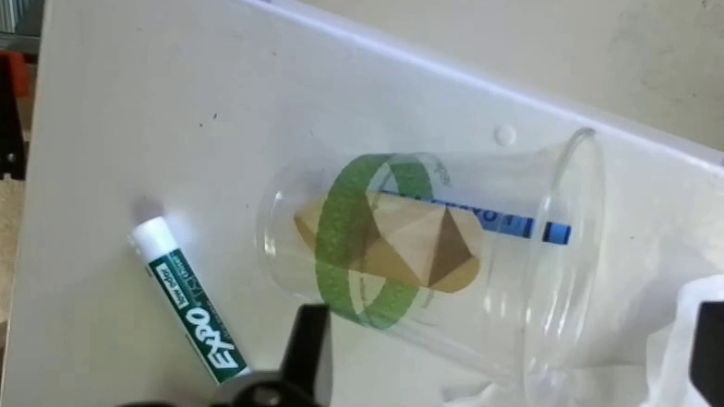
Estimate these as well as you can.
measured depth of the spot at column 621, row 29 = 43.3cm
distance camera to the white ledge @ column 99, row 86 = 31.9cm
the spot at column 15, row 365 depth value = 38.0cm
